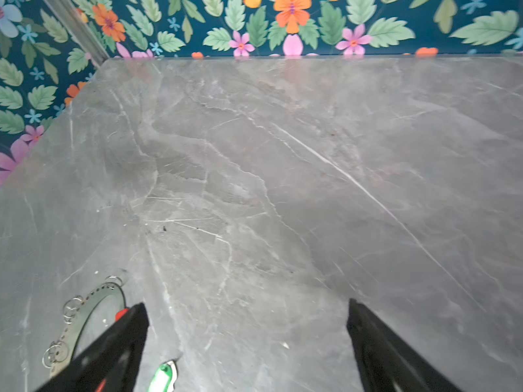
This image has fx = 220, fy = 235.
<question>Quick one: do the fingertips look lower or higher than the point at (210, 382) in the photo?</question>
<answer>higher</answer>
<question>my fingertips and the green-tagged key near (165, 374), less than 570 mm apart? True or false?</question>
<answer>true</answer>
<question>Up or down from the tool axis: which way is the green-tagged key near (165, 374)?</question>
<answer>down</answer>
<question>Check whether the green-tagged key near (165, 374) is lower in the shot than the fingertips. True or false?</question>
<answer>true</answer>
